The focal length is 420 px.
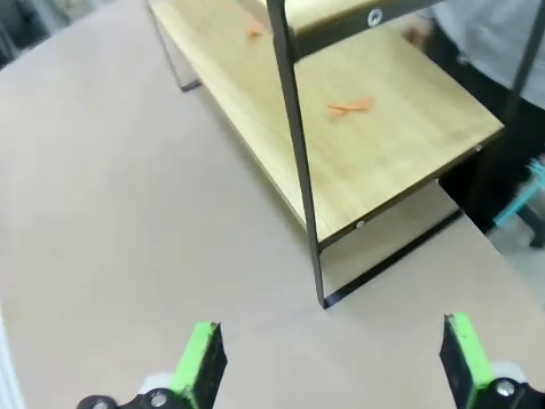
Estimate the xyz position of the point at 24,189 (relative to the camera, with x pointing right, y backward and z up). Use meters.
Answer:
(-0.425, -0.631, 0.025)

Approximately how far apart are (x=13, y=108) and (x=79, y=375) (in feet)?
1.989

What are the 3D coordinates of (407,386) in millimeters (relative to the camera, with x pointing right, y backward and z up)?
(129, -366, -178)

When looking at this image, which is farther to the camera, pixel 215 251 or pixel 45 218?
pixel 45 218

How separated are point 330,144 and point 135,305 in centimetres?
31.3

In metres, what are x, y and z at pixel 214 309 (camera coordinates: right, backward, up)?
(-0.066, -0.455, -0.118)

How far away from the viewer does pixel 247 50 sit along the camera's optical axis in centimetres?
41.2

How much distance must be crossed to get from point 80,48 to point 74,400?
0.700 meters

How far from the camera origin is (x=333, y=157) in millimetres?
321

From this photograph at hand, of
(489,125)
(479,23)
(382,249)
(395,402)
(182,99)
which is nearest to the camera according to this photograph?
(489,125)

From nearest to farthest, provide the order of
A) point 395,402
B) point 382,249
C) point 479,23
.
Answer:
point 395,402, point 382,249, point 479,23

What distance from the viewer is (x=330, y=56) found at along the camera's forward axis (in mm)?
379

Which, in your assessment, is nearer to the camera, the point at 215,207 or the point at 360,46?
the point at 360,46

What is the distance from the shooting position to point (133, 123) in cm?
63.8

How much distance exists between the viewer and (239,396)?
40.1 centimetres

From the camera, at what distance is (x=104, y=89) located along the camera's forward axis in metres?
0.701

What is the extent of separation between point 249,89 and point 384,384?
31.3cm

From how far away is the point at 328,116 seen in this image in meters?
0.344

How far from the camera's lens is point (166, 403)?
95 millimetres

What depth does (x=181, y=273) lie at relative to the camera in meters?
0.488

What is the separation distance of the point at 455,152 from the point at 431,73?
8.9 cm

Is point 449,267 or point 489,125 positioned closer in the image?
point 489,125

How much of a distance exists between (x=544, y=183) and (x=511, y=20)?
0.312 m
